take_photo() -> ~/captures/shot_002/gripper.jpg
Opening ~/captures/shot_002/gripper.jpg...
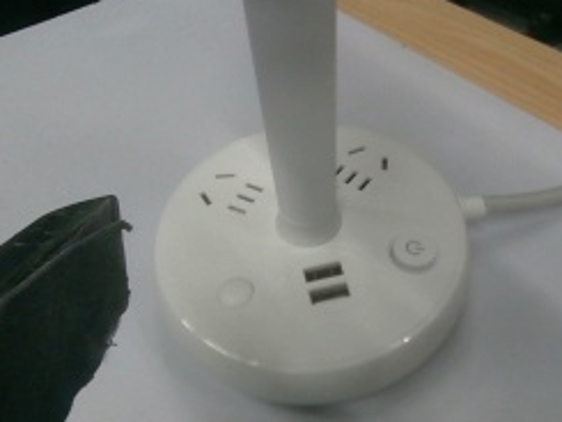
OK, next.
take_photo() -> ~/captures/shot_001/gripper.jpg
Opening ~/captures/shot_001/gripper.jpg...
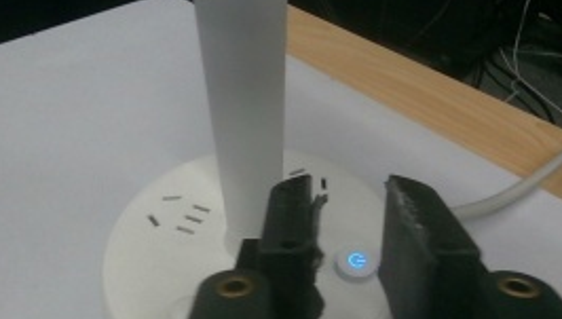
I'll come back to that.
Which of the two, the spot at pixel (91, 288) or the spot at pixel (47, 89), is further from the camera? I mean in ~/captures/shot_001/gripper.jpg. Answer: The spot at pixel (47, 89)
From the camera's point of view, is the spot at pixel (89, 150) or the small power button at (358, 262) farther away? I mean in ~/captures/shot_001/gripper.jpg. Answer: The spot at pixel (89, 150)
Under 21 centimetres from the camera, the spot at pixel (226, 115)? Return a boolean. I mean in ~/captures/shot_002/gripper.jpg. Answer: False
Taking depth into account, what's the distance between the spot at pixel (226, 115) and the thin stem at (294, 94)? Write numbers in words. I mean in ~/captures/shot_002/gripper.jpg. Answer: Fifteen centimetres
